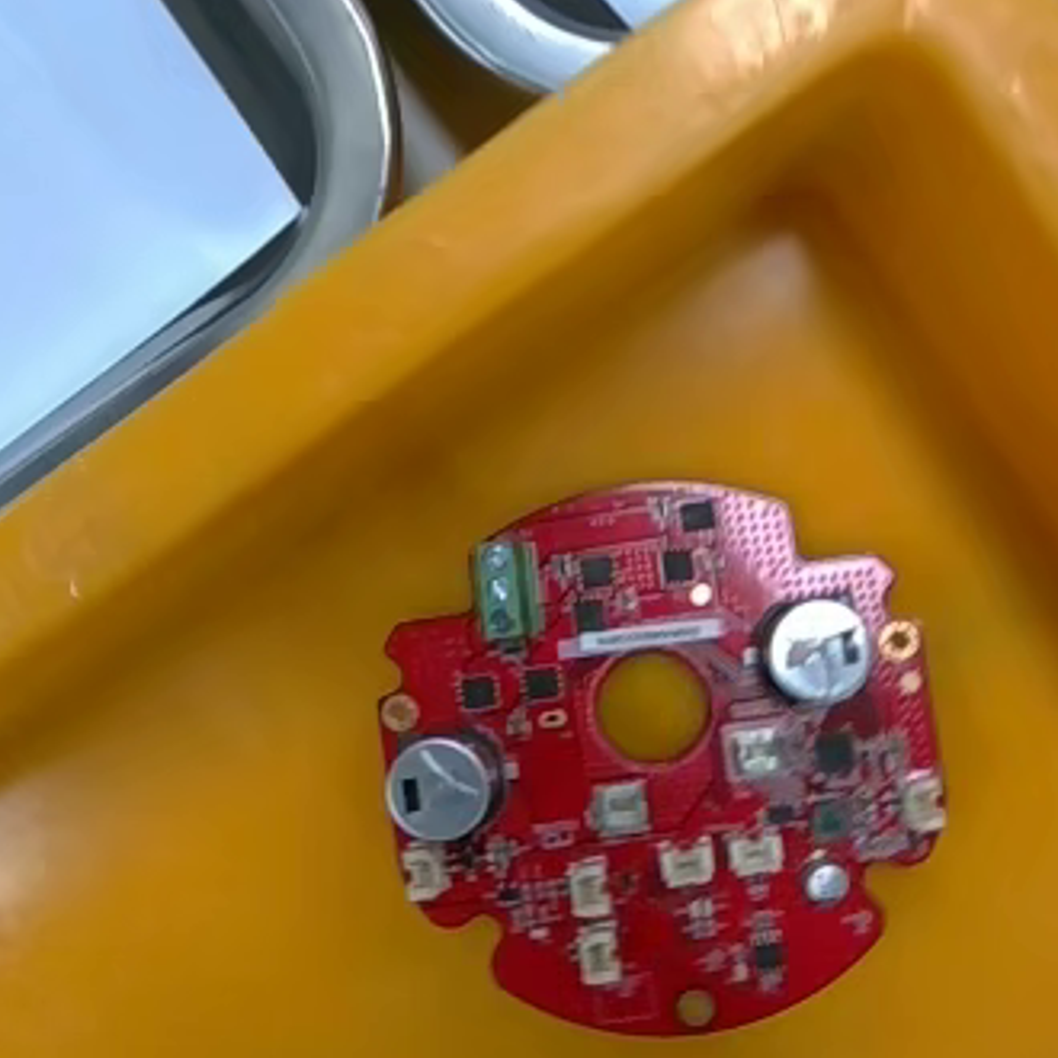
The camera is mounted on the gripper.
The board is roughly 9.0 centimeters across.
